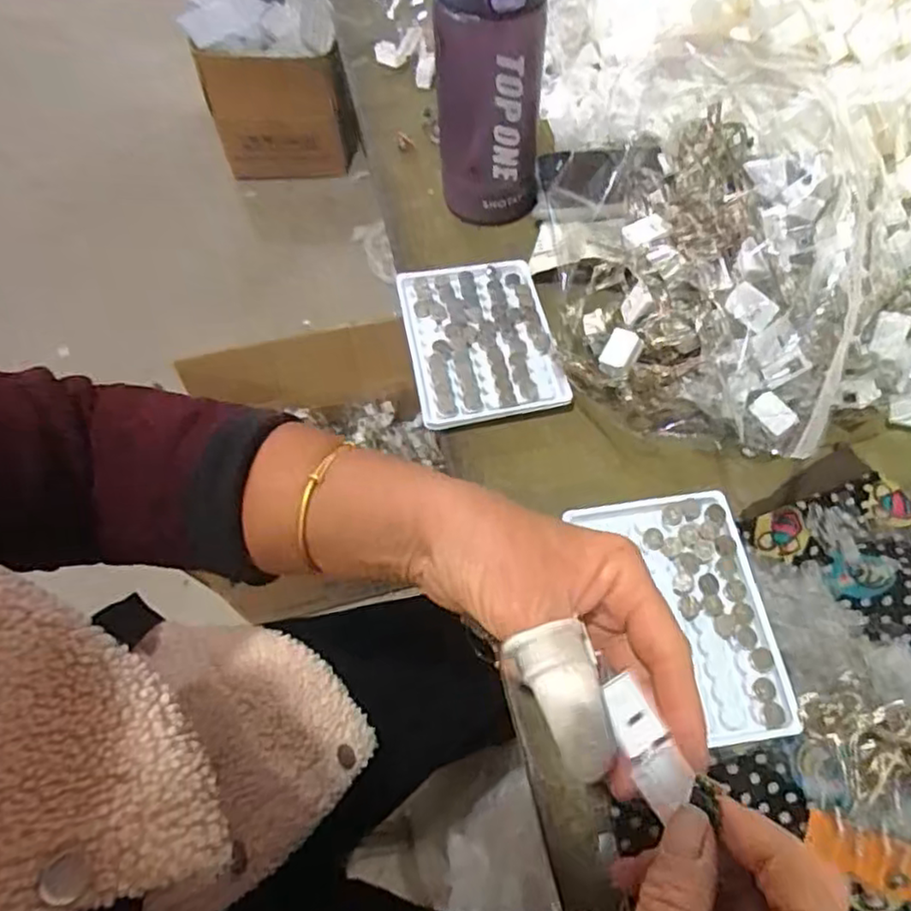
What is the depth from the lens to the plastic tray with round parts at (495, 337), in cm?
44.3
